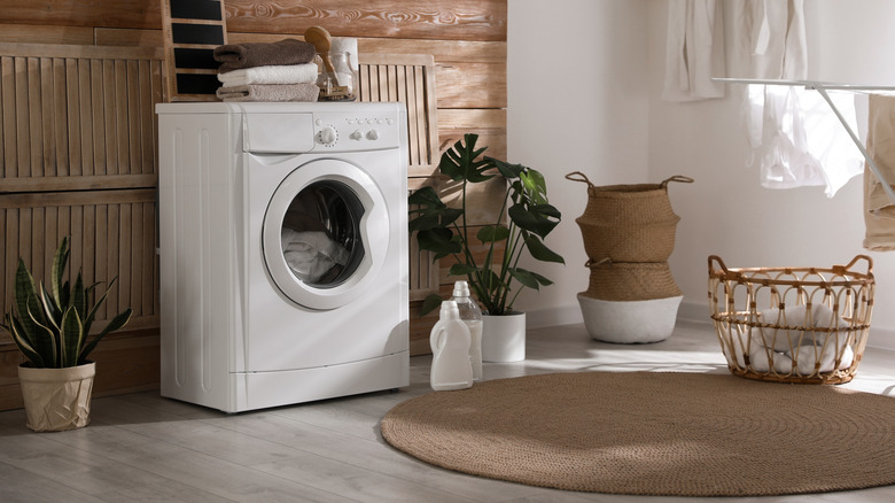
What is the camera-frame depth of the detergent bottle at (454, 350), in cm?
307.8
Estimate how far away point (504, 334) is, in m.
3.63
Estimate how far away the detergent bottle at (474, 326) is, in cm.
316.8
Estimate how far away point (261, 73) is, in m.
2.98
